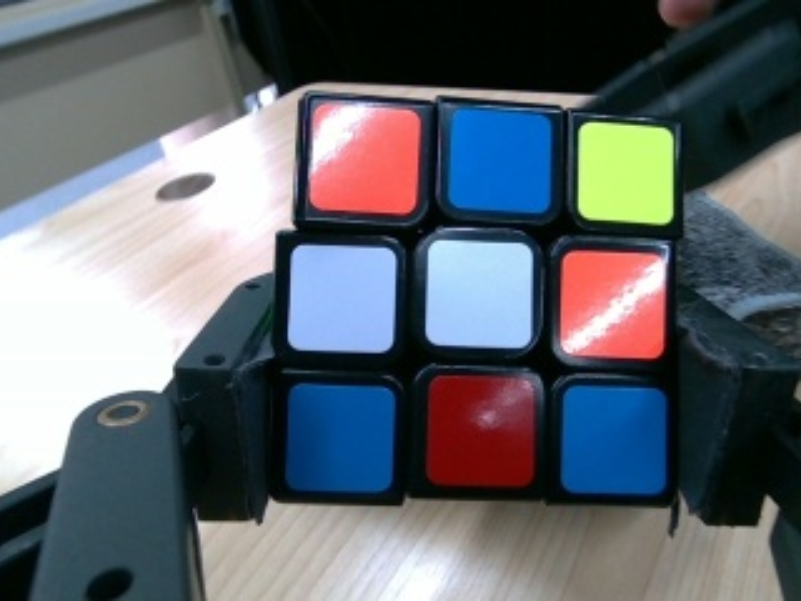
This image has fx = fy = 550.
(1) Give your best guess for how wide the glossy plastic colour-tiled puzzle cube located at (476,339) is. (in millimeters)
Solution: Around 58mm across.
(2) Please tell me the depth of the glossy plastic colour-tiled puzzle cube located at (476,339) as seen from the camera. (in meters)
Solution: About 0.079m from the camera.
